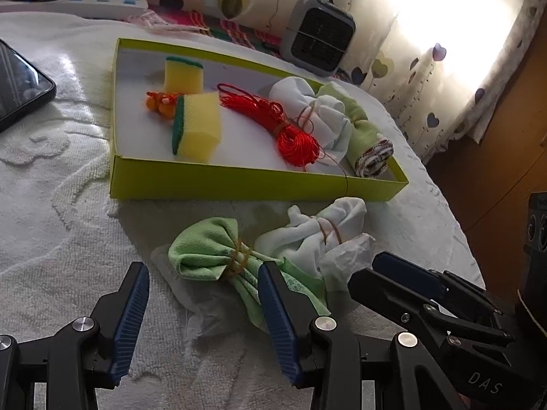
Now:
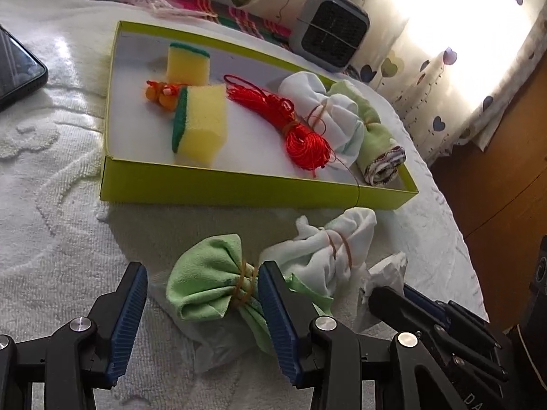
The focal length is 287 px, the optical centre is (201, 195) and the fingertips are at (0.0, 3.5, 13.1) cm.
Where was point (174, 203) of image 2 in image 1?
[177, 197]
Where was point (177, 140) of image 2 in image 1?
[177, 143]
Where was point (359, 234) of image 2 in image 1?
[349, 221]
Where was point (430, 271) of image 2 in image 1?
[427, 258]
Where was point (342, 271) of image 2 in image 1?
[332, 255]
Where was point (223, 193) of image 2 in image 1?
[220, 186]
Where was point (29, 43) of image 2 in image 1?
[36, 61]
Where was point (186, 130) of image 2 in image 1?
[184, 133]
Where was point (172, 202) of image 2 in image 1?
[174, 197]
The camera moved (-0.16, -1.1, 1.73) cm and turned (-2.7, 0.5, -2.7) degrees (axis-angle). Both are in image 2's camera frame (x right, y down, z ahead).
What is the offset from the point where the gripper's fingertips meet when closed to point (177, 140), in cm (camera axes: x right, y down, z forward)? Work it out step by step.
Same point in image 1: (177, 143)
Lens distortion: small
With the camera's turn undone = (177, 143) rotated by (2.7, -0.5, 2.7) degrees = (177, 128)
Shift in y = 128 − 140 = -12 px
Pixels from centre = 128 − 195 = -67 px
Depth = (focal length × move down − pixels from centre × move ahead) ÷ shift = (287 × (-1.1) − (-67) × 1.73) ÷ (-12) = (-315.7 − (-115.91)) ÷ (-12) = -199.79 ÷ (-12) = 16.6 cm
Right of the camera = (x − centre x) × depth ÷ focal length = (177 − 201) × 16.6 ÷ 287 = -1.4 cm
Down from the camera = (y − centre y) × depth ÷ focal length = (140 − 195) × 16.6 ÷ 287 = -3.2 cm
From the fingertips = (right, down, depth) − fingertips = (-1.4, -3.2, 16.6) − (0.0, 3.5, 13.1) = (-1.4, -6.7, 3.5) cm
Between the fingers? no
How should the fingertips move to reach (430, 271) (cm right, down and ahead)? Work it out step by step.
Same point in image 1: (427, 258)
Lens distortion: too large to triangulate
Depth by eye ≈ 22.2 cm
Right of the camera ≈ 23.9 cm
Down from the camera ≈ 8.0 cm
From the fingertips = (right, down, depth) − fingertips = (23.9, 8.0, 22.2) − (0.0, 3.5, 13.1) = (23.9, 4.5, 9.1) cm
Between the fingers? no
